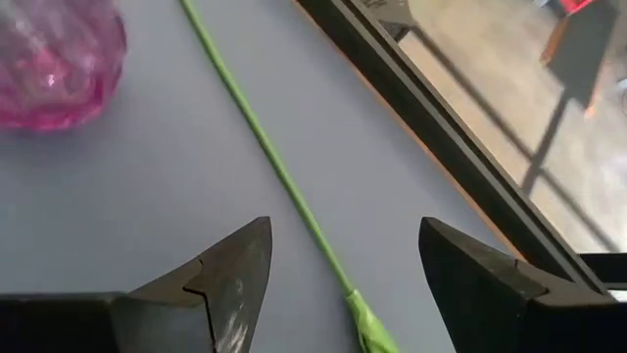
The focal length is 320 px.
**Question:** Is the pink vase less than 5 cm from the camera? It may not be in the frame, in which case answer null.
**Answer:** no

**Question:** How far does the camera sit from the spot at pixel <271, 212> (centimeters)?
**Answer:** 15.5

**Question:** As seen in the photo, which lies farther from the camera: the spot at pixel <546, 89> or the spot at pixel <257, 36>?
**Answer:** spot at pixel <546, 89>

